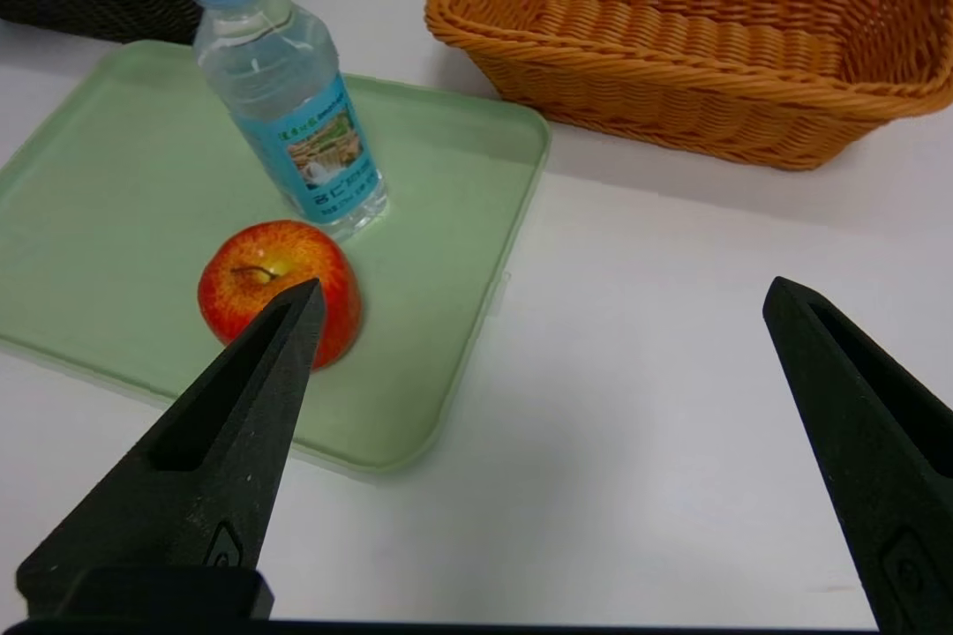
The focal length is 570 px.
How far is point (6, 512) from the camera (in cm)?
30.8
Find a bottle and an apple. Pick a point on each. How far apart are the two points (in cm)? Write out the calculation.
Bottle: pixel (266, 58), depth ~ 26.2 cm
Apple: pixel (279, 254), depth ~ 28.8 cm
Difference in the image plane ~ 8.7 cm
Depth difference = 28.8 - 26.2 = 2.6 cm
Total distance = sqrt(difference in the image plane**2 + depth difference**2) = sqrt(8.7**2 + 2.6**2) = 9.1 cm
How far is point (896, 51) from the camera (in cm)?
33.7
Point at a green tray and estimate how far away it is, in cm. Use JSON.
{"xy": [67, 258], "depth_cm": 38.3}
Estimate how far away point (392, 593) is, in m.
0.273
